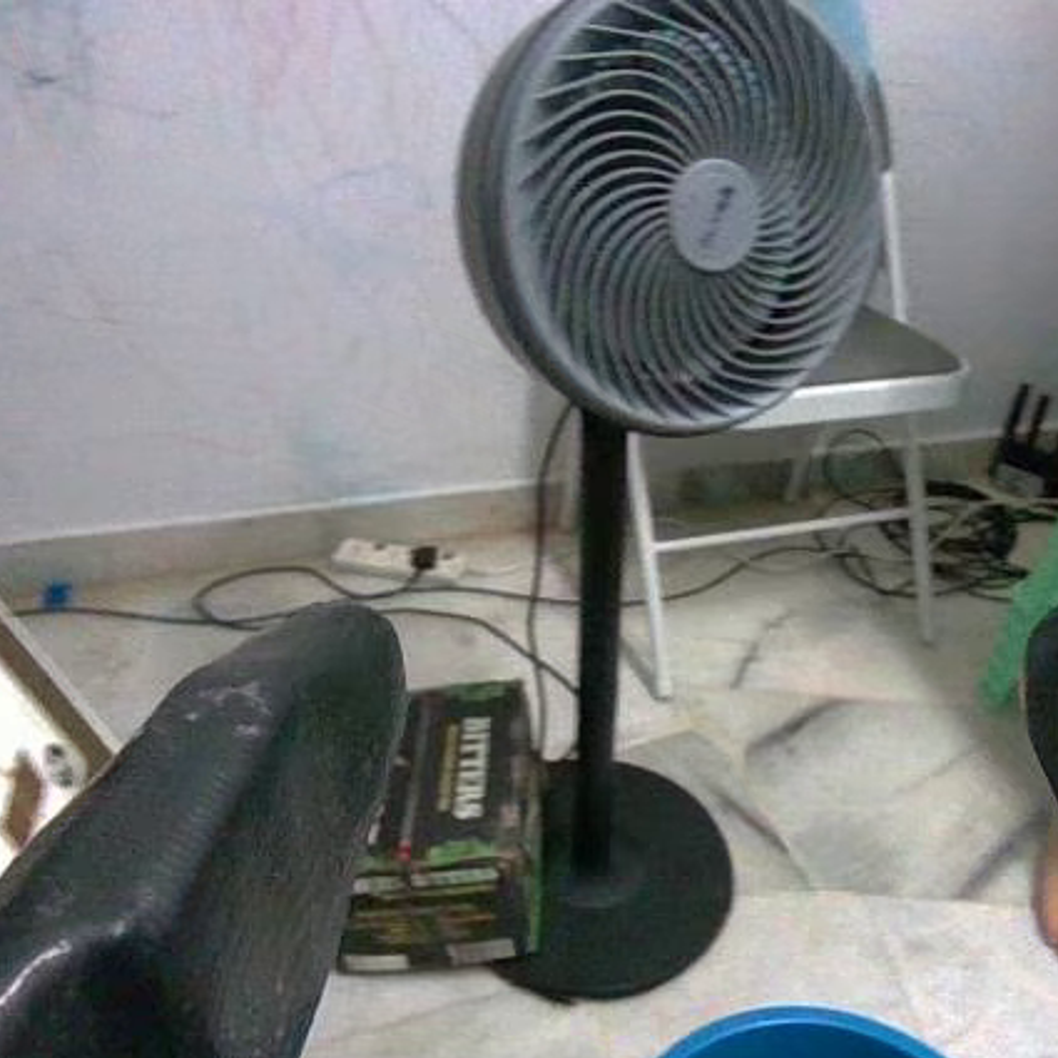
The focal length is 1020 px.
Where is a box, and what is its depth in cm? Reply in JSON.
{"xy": [446, 877], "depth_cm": 84.4}
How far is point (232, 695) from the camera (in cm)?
7.3
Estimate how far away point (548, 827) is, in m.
1.028
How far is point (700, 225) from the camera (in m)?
0.575
